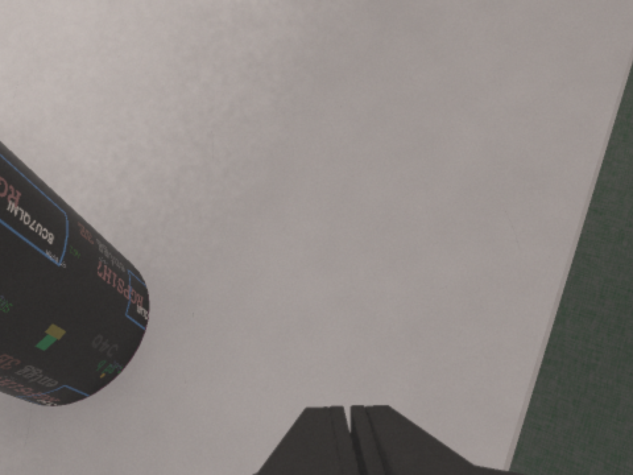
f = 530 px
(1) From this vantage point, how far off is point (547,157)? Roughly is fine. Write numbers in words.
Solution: twenty-four centimetres
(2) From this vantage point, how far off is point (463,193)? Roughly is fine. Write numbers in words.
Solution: twenty-four centimetres
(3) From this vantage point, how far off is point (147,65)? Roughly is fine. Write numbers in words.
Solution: thirty-three centimetres
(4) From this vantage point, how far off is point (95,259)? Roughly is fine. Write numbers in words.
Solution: twenty centimetres
